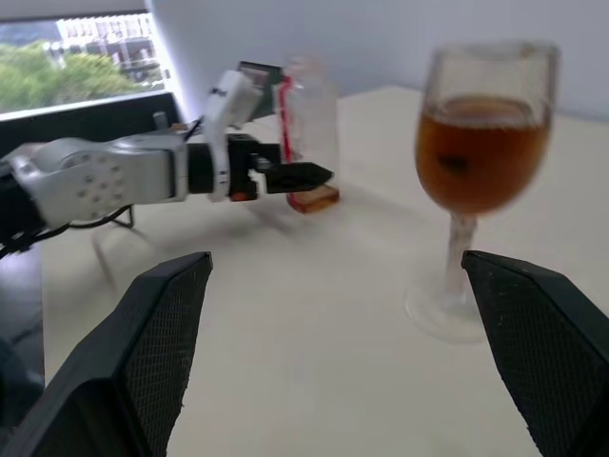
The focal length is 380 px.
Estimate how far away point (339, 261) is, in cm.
33.8
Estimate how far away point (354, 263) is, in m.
0.33
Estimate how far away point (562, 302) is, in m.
0.07
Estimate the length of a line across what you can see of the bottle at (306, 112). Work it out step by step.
Actual size ≈ 15.7 cm
Endpoints: (304, 57), (310, 212)
Size in the image = √((310 - 304)² + (212 - 57)²) = 155 px
